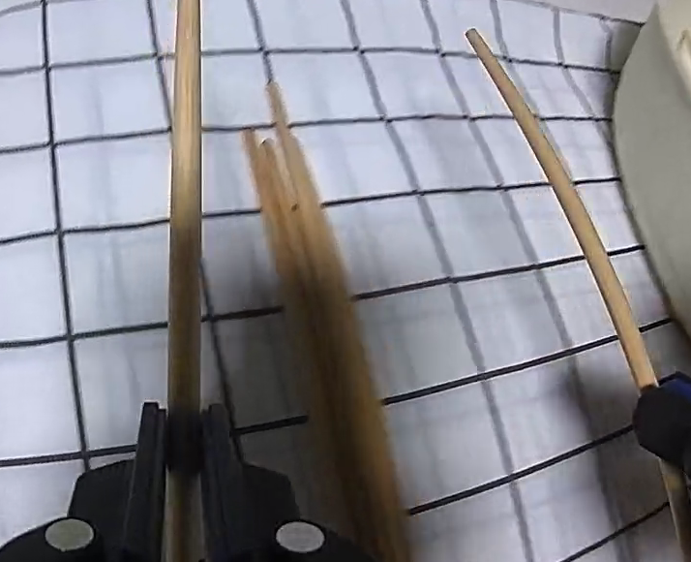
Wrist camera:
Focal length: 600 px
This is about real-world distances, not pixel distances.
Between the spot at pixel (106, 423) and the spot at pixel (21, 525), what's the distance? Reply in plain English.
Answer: About 42 millimetres, straight-line.
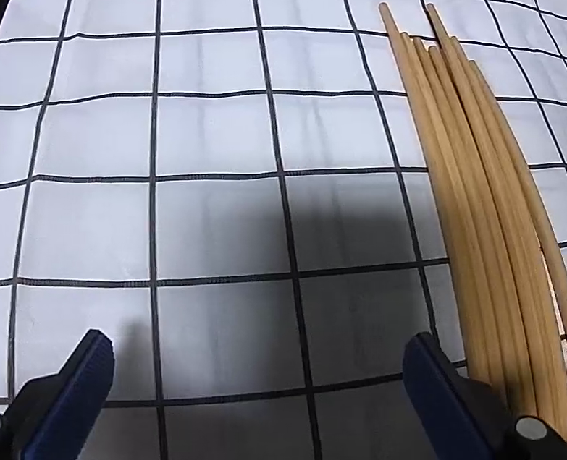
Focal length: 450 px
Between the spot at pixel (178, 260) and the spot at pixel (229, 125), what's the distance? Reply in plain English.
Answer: About 58 millimetres, straight-line.
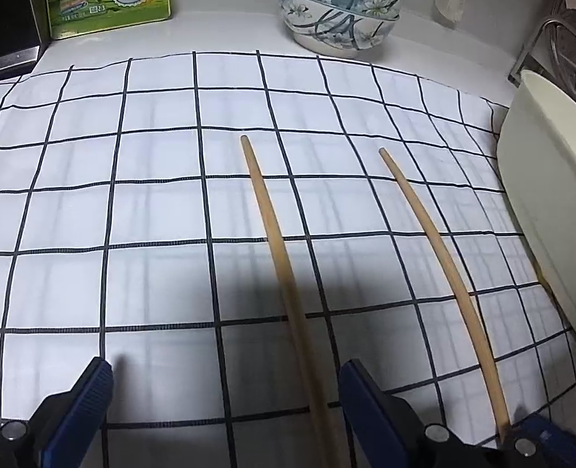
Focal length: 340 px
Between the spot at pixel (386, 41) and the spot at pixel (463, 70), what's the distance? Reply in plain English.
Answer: About 128 millimetres, straight-line.
